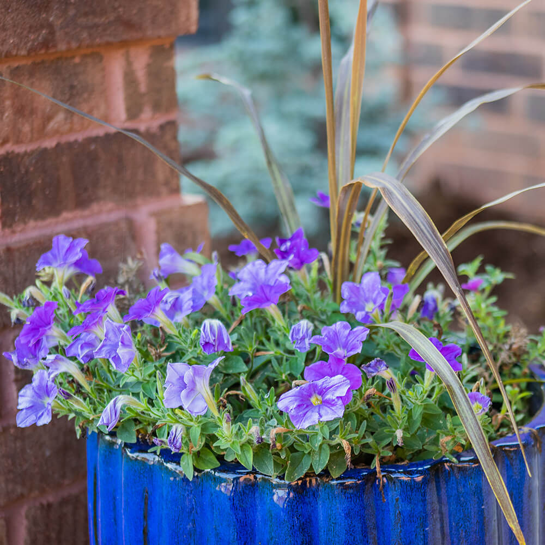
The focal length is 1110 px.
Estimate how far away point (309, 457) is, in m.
0.741
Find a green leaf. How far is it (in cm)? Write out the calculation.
Location: (269, 157)
Endpoints: (217, 74), (298, 226)
Apparent size = sqrt((298 - 217)**2 + (226 - 74)**2) = 172 px
Actual size ~ 15.2 cm
Distance = focal length * actual size / apparent size = 1110 * 15.2 / 172 = 98.1 cm
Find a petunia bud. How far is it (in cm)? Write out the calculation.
Location: (215, 337)
Endpoints: (204, 320), (224, 351)
Apparent size = sqrt((224 - 204)**2 + (351 - 320)**2) = 37 px
Actual size ~ 2.6 cm
Distance = focal length * actual size / apparent size = 1110 * 2.6 / 37 = 78.0 cm
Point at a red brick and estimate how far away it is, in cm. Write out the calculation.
Location: (149, 80)
Endpoints: (146, 112), (153, 46)
Apparent size = sqrt((153 - 146)**2 + (112 - 46)**2) = 66 px
Actual size ~ 6.1 cm
Distance = focal length * actual size / apparent size = 1110 * 6.1 / 66 = 102.6 cm
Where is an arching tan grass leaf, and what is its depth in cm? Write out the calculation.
Location: (441, 259)
Endpoints: (380, 172), (530, 473)
Apparent size = sqrt((530 - 380)**2 + (473 - 172)**2) = 336 px
Actual size ~ 22.3 cm
Distance = focal length * actual size / apparent size = 1110 * 22.3 / 336 = 73.7 cm
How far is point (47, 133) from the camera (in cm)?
93.4
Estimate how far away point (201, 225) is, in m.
1.074
